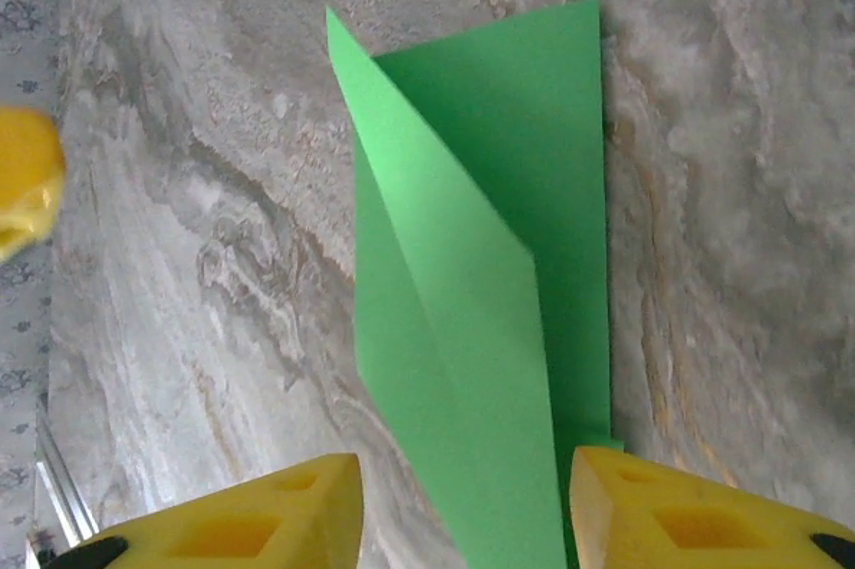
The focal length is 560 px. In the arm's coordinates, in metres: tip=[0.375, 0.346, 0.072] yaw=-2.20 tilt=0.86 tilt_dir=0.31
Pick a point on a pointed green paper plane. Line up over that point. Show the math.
Pointed green paper plane: at (483, 322)
Going straight down, the gripper lands at: (616, 417)
Gap right in the picture: about -0.021 m
Gap up in the picture: about 0.023 m
Picture right, in the arm's axes = (cos(yaw), sin(yaw)) = (cos(-2.20), sin(-2.20)) = (-0.589, -0.808)
Picture up, in the arm's axes = (-sin(yaw), cos(yaw)) = (0.808, -0.589)
Move = gap right * picture right + gap up * picture up = -0.021 * (-0.589, -0.808) + 0.023 * (0.808, -0.589) = (0.031, 0.003) m
Target = tip + move = (0.375, 0.346) + (0.031, 0.003) = (0.406, 0.349) m
Length of the move = sqrt(0.031^2 + 0.003^2) = 0.031 m
Lined up before moving (within 0.02 m)? 0.031 >= 0.02, so no
